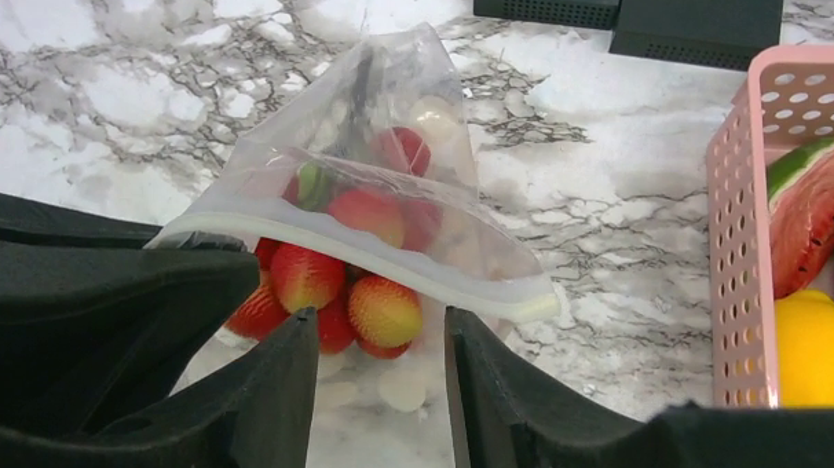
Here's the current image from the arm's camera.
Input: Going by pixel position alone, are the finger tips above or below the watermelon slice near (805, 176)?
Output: Below.
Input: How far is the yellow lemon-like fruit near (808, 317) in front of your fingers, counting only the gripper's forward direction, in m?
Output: 0.063 m.
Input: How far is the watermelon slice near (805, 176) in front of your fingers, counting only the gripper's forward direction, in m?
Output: 0.139 m.
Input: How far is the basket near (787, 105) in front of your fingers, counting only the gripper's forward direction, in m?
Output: 0.177 m.
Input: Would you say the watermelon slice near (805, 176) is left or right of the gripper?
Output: Right.
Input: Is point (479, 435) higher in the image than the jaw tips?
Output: No.
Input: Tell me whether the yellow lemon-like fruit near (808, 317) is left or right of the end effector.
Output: Right.
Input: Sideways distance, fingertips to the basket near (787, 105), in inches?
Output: 8.8 in right.
